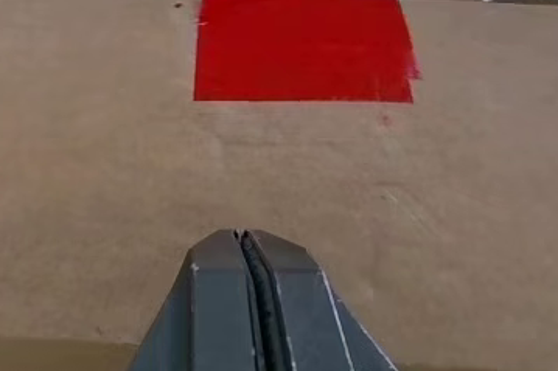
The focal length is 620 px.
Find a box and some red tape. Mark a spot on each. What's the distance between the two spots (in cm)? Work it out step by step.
Box: pixel (495, 221), depth ≈ 10.8 cm
Red tape: pixel (280, 41), depth ≈ 13.4 cm
Gap in the image plane ≈ 5.2 cm
Depth gap = 13.4 - 10.8 = 2.6 cm
Straight-line distance = √(gap in the image plane² + depth gap²) = √(5.2² + 2.6²) = 5.8 cm
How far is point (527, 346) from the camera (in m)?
0.095
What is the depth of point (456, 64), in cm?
13.1
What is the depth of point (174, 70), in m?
0.129
